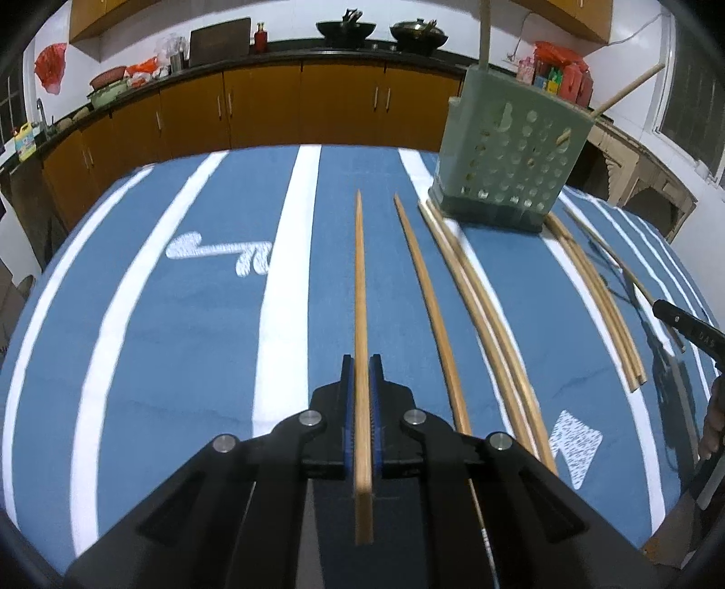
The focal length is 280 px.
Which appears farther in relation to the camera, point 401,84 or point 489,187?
point 401,84

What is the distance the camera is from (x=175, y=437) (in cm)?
10.6

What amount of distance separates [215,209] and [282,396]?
7.65 inches

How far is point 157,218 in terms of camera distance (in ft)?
0.72

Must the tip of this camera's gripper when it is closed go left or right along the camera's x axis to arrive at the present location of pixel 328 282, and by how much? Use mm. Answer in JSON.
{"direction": "left", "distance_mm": 22}

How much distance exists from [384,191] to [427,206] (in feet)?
0.15

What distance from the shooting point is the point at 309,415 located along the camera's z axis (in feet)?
0.26

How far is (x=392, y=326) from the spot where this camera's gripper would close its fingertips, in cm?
4.2

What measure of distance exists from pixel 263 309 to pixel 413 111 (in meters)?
1.38

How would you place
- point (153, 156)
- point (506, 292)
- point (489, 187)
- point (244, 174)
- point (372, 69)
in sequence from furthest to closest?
1. point (153, 156)
2. point (372, 69)
3. point (244, 174)
4. point (489, 187)
5. point (506, 292)

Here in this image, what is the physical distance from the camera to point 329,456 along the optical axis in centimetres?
6.6

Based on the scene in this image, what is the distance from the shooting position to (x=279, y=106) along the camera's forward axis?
107.0 centimetres

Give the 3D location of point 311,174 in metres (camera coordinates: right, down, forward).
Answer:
(-0.056, -0.133, 0.282)

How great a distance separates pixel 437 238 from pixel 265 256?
137mm

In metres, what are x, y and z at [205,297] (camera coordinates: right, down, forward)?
(-0.105, 0.002, 0.166)

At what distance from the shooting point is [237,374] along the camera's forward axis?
135 millimetres

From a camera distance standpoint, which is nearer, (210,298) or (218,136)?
(210,298)

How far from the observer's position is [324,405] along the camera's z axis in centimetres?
8.7

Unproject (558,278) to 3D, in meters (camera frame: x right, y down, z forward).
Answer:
(0.183, -0.015, 0.211)

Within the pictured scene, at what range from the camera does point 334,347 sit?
0.15 m

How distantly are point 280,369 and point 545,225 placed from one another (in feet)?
1.04

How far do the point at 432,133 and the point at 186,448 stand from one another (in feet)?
5.02

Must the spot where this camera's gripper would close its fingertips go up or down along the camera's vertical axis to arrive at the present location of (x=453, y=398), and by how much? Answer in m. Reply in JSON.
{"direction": "down", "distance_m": 0.020}

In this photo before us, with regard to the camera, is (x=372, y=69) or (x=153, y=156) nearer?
(x=372, y=69)

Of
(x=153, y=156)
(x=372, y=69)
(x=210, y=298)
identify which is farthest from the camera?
(x=153, y=156)

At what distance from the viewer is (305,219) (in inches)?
8.98

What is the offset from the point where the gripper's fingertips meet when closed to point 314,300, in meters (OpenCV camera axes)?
(-0.030, -0.032, 0.043)
